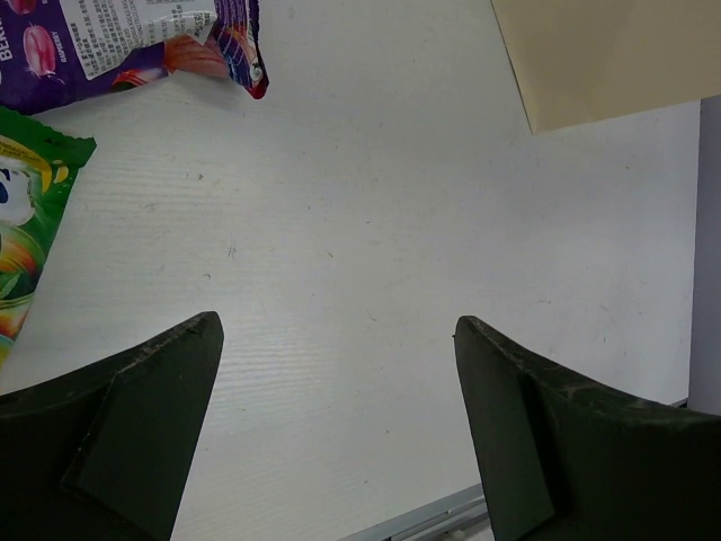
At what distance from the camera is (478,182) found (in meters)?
0.367

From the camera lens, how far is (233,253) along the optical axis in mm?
259

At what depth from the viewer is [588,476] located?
2.53 inches

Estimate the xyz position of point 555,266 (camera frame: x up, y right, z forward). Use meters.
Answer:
(0.008, 0.200, 0.431)

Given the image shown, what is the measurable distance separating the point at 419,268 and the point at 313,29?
0.178m

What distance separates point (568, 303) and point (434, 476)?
222 millimetres

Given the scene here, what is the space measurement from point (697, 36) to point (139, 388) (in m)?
0.362

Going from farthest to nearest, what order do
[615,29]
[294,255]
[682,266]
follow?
[682,266]
[615,29]
[294,255]

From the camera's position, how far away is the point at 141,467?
0.313ft

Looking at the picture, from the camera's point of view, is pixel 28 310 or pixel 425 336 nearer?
pixel 28 310

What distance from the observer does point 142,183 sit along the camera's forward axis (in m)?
0.230

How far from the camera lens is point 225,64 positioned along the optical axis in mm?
213

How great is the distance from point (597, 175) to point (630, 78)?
16.4 cm

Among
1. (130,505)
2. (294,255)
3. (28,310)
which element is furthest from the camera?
(294,255)

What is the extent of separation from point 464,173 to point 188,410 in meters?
0.297

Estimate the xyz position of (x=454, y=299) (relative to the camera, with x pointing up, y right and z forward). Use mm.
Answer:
(-20, 83, 359)

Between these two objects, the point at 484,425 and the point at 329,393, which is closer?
the point at 484,425

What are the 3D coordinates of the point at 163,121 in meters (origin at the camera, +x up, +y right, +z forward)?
(0.082, -0.100, 0.234)

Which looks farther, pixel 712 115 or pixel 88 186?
pixel 712 115

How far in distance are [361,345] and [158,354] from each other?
216 mm

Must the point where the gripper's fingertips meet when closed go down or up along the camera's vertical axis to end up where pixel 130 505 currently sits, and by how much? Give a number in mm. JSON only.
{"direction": "down", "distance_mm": 31}

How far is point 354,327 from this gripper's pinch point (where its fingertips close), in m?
0.159

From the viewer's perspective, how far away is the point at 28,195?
0.192 meters

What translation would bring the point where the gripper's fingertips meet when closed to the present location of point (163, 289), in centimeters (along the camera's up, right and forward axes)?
(0.9, -9.7, 9.0)

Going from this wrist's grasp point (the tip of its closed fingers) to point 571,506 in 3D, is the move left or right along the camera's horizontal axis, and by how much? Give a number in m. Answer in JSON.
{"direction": "right", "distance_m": 0.041}

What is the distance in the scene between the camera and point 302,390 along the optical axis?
0.945 feet

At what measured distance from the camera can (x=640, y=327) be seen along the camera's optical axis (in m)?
0.530
